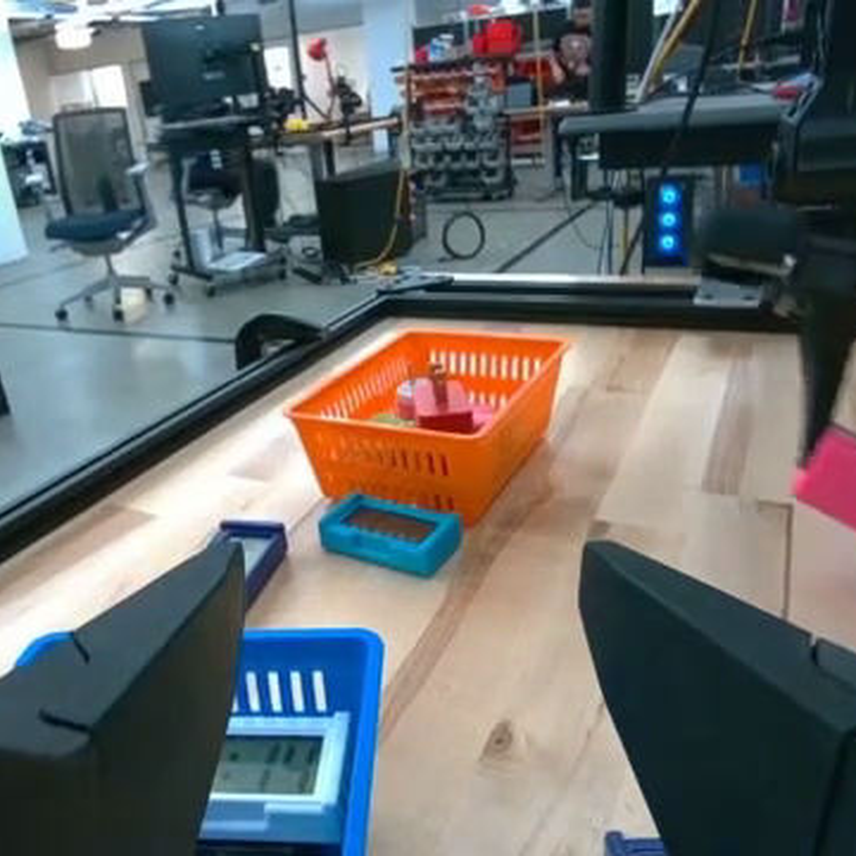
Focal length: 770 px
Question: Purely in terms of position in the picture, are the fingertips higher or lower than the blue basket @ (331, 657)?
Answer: In the picture, the fingertips appear higher than the blue basket @ (331, 657).

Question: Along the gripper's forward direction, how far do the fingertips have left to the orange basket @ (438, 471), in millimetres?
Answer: 255 millimetres from the fingertips.

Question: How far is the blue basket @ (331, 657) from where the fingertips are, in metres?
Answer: Distance is 0.136 metres.

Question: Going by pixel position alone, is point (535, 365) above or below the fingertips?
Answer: In the frame, point (535, 365) is above the fingertips.

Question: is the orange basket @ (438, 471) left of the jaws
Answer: nope

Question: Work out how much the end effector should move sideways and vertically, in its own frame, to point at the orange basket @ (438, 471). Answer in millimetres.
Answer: Go 34 millimetres to the right and 91 millimetres down.

